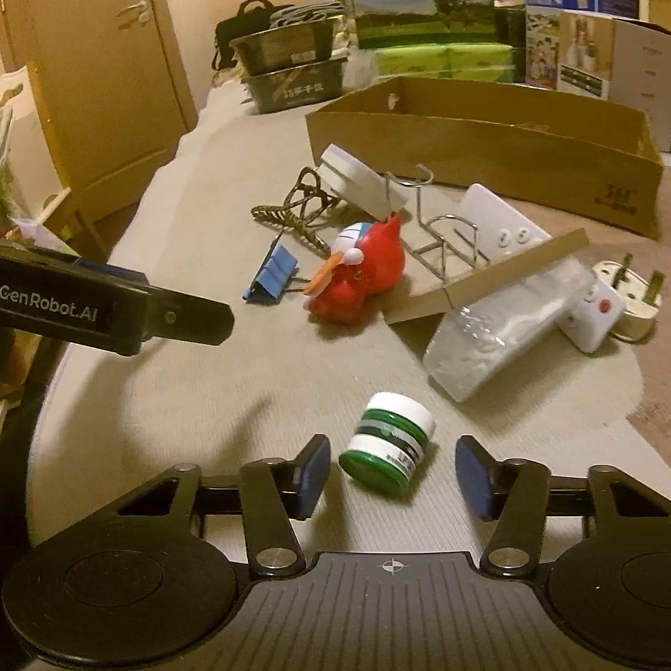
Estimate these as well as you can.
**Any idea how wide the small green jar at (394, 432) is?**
Around 2.9 centimeters.

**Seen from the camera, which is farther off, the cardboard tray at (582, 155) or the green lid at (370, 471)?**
The cardboard tray.

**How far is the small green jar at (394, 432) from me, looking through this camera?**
Around 15.1 centimeters.

